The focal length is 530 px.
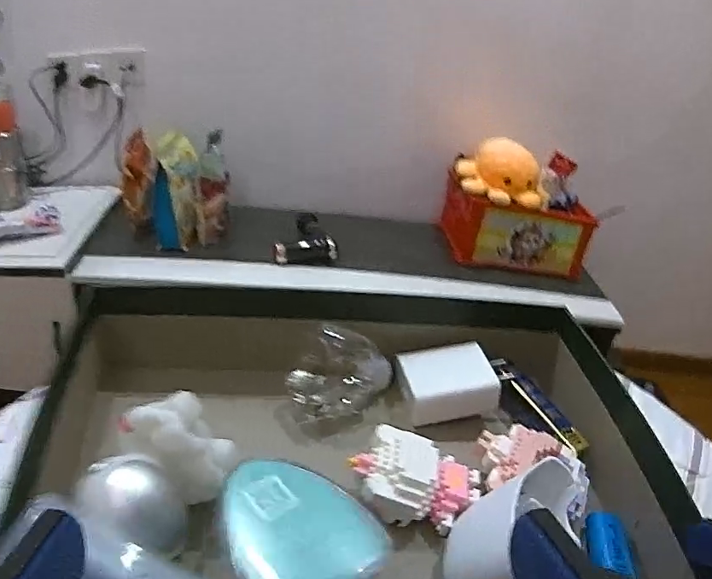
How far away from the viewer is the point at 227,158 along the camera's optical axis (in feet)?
3.990

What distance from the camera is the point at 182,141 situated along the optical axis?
3.395 feet

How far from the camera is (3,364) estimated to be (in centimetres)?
100.4

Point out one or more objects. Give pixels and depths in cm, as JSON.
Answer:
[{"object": "tray", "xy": [632, 422], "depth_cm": 23.8}]

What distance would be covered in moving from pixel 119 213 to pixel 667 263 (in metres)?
1.586

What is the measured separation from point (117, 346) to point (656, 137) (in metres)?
1.477

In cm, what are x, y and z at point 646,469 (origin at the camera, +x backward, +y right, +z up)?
(-22.1, 14.6, -8.2)

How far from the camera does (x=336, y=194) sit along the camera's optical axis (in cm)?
129.1

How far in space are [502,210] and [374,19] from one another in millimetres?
511

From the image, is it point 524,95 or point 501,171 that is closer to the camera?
point 501,171

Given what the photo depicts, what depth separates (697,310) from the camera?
158.3 centimetres

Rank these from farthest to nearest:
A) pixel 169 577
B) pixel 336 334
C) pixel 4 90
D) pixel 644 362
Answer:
pixel 644 362 > pixel 4 90 > pixel 336 334 > pixel 169 577

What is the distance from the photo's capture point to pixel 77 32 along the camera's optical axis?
1.004 meters

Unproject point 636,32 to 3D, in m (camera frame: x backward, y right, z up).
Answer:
(-1.112, 0.739, 0.685)

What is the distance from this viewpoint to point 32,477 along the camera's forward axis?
163 mm

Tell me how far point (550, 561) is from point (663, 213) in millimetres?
1603

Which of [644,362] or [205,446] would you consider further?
[644,362]

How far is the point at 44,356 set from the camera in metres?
1.003
